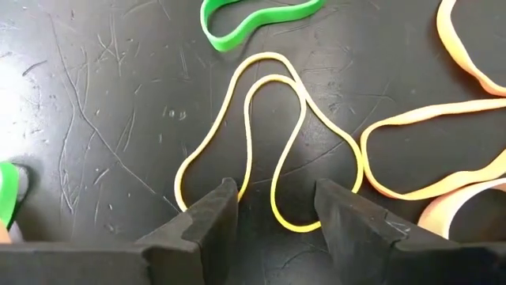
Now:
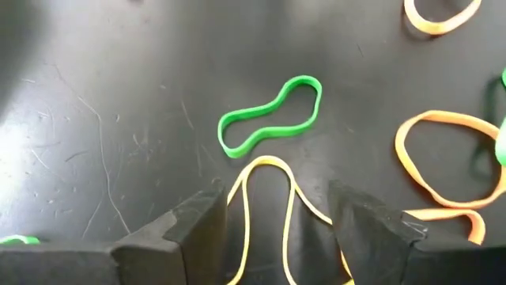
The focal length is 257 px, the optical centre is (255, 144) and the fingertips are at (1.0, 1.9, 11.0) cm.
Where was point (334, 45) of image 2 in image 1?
out of view
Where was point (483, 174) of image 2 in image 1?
out of view
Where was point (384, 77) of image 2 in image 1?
out of view
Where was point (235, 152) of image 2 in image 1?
[224, 43]
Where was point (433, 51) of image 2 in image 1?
out of view
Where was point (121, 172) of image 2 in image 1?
[91, 83]
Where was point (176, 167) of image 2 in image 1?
[155, 71]
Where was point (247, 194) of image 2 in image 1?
[246, 100]
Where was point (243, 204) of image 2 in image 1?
[240, 112]
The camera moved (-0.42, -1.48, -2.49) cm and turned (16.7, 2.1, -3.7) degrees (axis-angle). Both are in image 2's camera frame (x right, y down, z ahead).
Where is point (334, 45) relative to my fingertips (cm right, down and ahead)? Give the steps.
In image 1: out of view, so can't triangulate
Depth by eye ≈ 17.3 cm
Right of the camera = (x − centre x) × depth / focal length = (334 − 255) × 17.3 / 257 = 5.3 cm
Down from the camera = (y − centre y) × depth / focal length = (45 − 144) × 17.3 / 257 = -6.7 cm
From the fingertips = (right, down, depth) − fingertips = (5.3, -6.7, 17.3) − (1.0, 1.9, 11.0) = (4.3, -8.6, 6.3) cm
Is that point where the fingertips would close? no
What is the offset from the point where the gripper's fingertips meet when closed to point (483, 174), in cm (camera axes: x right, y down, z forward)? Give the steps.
In image 1: out of view, so can't triangulate
Depth by eye ≈ 14.1 cm
Right of the camera ≈ 12.7 cm
Down from the camera ≈ 1.7 cm
From the fingertips = (right, down, depth) − fingertips = (12.7, 1.7, 14.1) − (1.0, 1.9, 11.0) = (11.7, -0.2, 3.1) cm
Is that point where the fingertips would close? no
